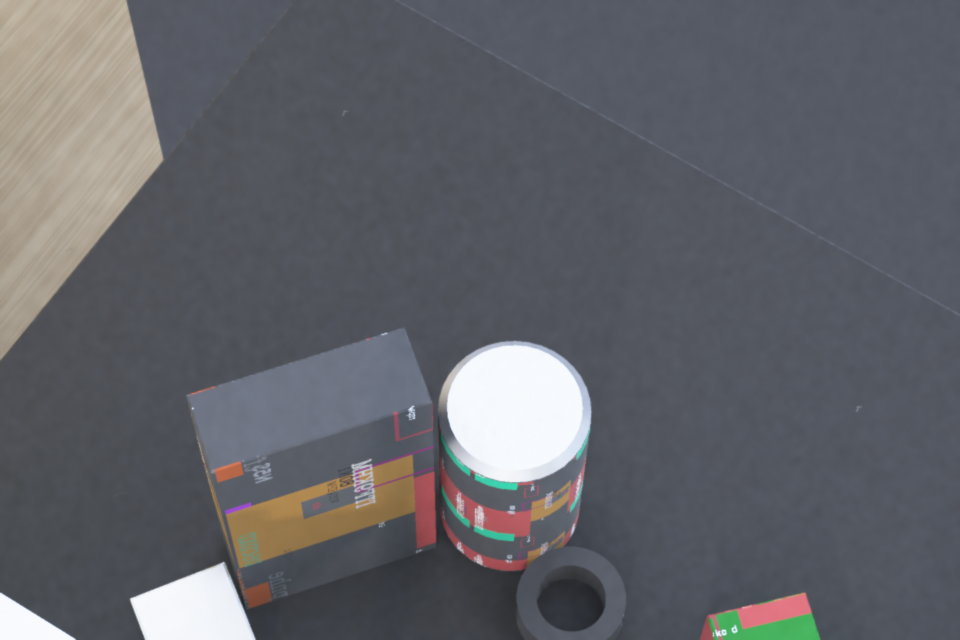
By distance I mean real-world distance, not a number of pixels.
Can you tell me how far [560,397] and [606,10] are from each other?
1205 mm

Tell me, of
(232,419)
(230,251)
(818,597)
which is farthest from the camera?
(230,251)

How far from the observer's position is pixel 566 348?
1146 mm

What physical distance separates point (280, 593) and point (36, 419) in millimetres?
152

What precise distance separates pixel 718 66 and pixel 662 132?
0.09 m

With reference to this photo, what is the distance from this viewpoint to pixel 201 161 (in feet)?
3.90

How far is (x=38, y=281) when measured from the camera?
5.150 ft

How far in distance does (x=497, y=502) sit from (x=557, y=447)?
0.136 feet

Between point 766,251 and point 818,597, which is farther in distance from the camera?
point 766,251

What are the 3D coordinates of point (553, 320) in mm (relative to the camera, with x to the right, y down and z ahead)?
(36, 0, 1153)

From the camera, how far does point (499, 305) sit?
115.6cm

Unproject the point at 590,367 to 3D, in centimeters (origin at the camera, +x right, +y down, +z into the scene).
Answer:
(5.4, 2.3, 114.2)

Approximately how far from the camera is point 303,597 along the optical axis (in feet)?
3.58

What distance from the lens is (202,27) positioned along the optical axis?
2149 millimetres

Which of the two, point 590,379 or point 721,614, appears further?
point 590,379

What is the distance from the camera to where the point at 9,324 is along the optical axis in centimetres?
156.4

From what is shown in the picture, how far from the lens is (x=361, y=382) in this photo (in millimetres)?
948

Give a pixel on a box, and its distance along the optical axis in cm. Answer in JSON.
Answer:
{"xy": [320, 466], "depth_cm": 96.4}
